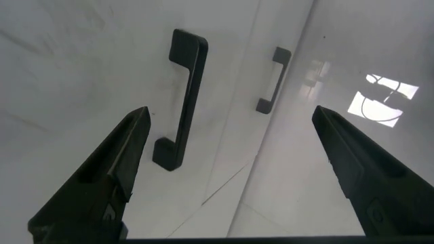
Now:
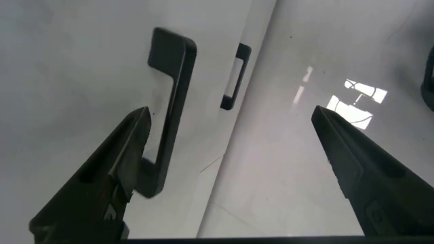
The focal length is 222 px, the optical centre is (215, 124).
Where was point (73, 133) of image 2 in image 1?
hidden
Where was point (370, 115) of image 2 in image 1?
[401, 113]
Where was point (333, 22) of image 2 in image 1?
[357, 20]
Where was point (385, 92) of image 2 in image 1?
[414, 87]
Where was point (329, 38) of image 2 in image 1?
[354, 37]
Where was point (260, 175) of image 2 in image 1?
[287, 175]
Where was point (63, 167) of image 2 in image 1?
hidden
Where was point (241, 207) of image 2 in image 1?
[268, 208]
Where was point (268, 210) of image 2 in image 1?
[297, 210]
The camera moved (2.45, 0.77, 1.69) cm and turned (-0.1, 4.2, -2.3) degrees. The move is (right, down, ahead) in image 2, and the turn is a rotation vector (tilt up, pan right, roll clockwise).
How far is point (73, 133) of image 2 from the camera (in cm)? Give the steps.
Same point in image 1: hidden, so can't triangulate
Estimated depth ≈ 14.4 cm
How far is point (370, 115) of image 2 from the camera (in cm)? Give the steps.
Same point in image 1: (401, 113)
Lens distortion: small
Without the rotation = (401, 113) rotated by (0.1, -4.2, 2.3) degrees = (375, 120)
Disparity in x = 375 - 370 = 5 px, too small to triangulate
Estimated depth ≈ 44.5 cm
